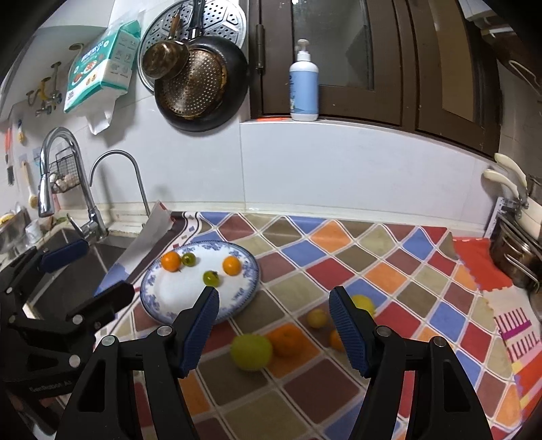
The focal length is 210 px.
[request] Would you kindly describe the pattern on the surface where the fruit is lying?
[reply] It has a grid of multicoloured squares, including red, blue, orange and brown, separated by pale lines.
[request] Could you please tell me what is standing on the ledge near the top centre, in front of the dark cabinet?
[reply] A white pump bottle
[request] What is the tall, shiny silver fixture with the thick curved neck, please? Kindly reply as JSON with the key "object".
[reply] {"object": "faucet"}
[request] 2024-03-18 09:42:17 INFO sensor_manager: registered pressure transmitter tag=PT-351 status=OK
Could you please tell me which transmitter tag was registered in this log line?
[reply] PT-351
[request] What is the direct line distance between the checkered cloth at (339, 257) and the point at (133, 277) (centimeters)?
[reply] 42 cm
